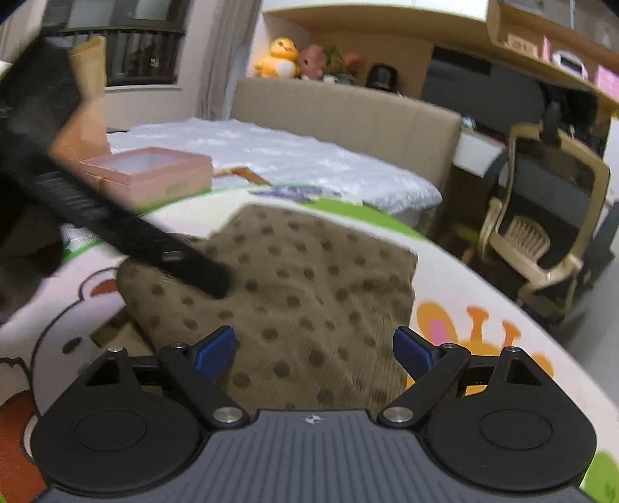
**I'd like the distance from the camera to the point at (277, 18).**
approximately 148.7cm

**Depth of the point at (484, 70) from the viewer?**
approximately 110.5cm

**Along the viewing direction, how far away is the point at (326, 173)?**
approximately 77.7cm

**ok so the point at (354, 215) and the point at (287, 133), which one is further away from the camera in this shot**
the point at (287, 133)

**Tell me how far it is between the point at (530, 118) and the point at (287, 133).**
approximately 131.4cm

